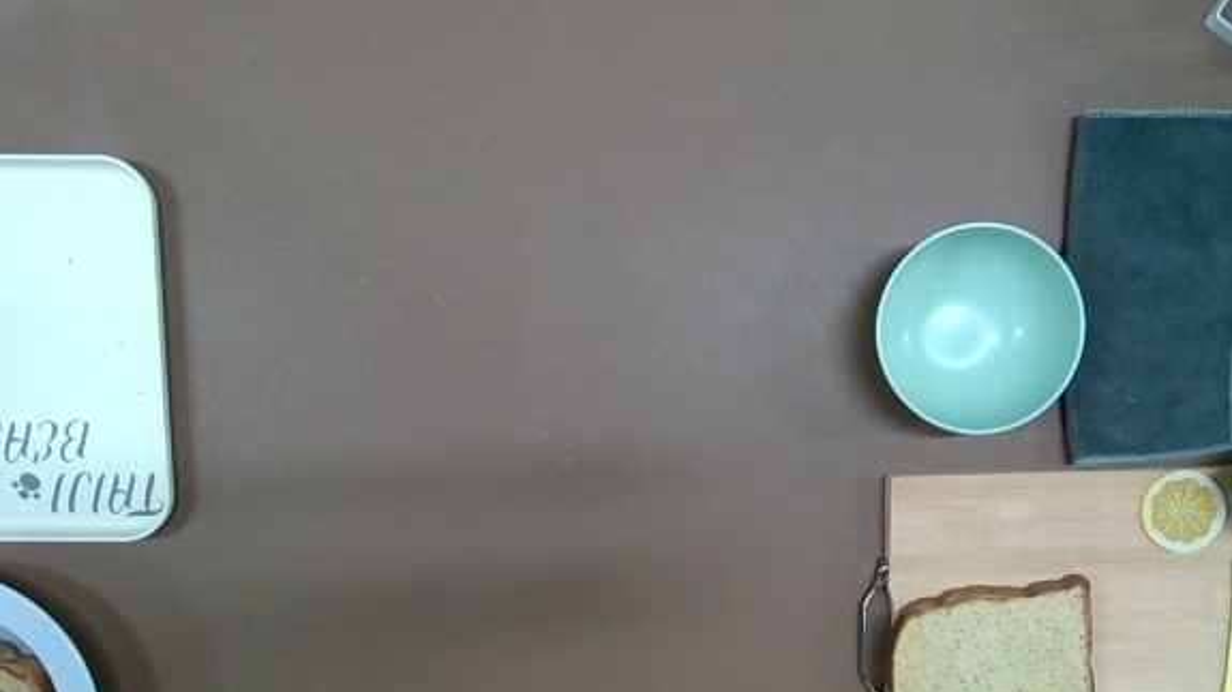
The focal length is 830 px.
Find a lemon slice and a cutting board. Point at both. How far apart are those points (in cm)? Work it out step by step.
Lemon slice: pixel (1183, 513), depth ~ 57.5 cm
Cutting board: pixel (1016, 528), depth ~ 58.0 cm
Gap in the image plane ~ 11.7 cm
Depth gap = 58.0 - 57.5 = 0.5 cm
Straight-line distance = sqrt(gap in the image plane**2 + depth gap**2) = sqrt(11.7**2 + 0.5**2) = 11.7 cm
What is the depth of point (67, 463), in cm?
58.0
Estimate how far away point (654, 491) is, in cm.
58.5
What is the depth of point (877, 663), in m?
0.596
